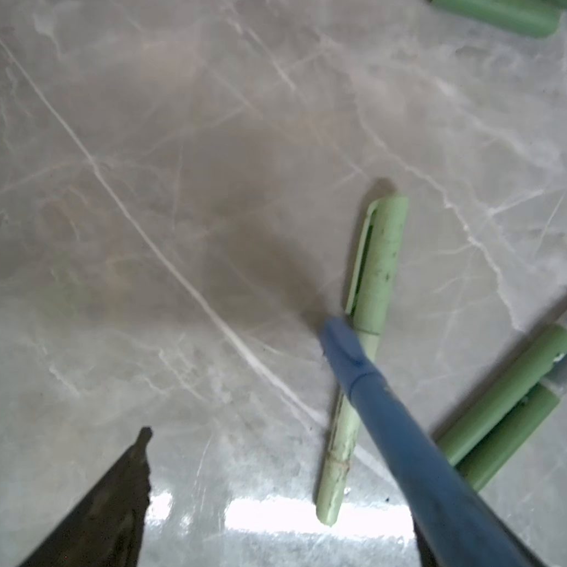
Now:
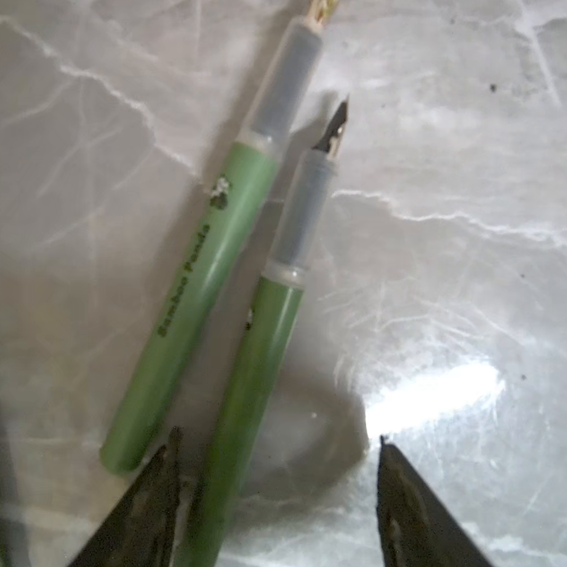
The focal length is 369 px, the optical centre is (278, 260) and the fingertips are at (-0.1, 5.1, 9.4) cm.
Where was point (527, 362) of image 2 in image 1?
out of view
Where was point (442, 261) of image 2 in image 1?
out of view
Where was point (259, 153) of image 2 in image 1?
out of view
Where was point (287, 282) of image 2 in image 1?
[554, 392]
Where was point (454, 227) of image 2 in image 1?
out of view
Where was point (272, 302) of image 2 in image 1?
[542, 398]
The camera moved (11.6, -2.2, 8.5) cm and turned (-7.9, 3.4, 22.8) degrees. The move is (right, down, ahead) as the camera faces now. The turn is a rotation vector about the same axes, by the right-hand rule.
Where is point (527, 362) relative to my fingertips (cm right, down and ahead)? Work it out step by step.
Same point in image 1: out of view, so can't triangulate
Depth by eye ~ 10.8 cm
Right of the camera ~ 7.3 cm
Down from the camera ~ 2.8 cm
From the fingertips = (right, down, depth) - fingertips = (7.3, 2.8, 10.8) - (-0.1, 5.1, 9.4) = (7.4, -2.3, 1.4) cm
If I closed now, would that point be between the fingertips? no
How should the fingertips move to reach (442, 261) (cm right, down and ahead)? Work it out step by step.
Same point in image 1: out of view, so can't triangulate
Depth by eye ~ 10.3 cm
Right of the camera = (x - centre x) * depth / focal length = (442 - 278) * 10.3 / 369 = 4.6 cm
Down from the camera = (y - centre y) * depth / focal length = (261 - 260) * 10.3 / 369 = 0.0 cm
From the fingertips = (right, down, depth) - fingertips = (4.6, 0.0, 10.3) - (-0.1, 5.1, 9.4) = (4.7, -5.1, 0.9) cm
If I closed now, would that point be between the fingertips? no
